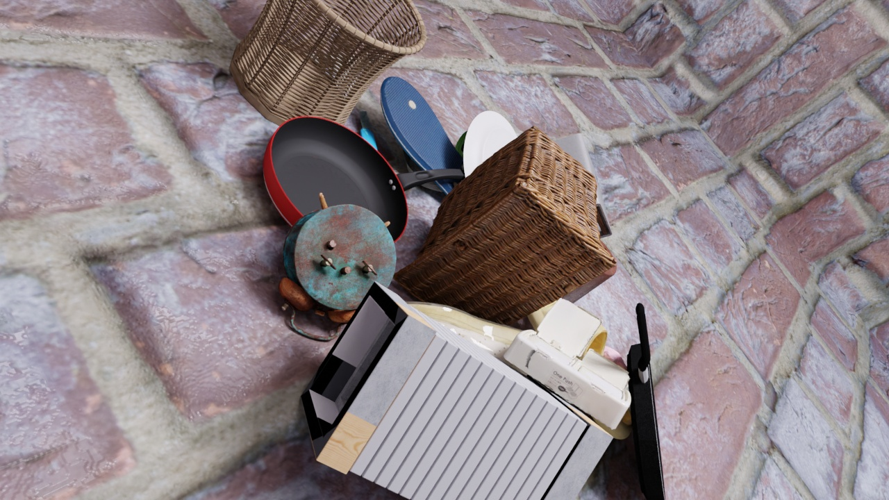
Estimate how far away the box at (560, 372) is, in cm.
75.5
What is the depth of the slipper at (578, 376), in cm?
92.8
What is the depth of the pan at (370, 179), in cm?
89.6
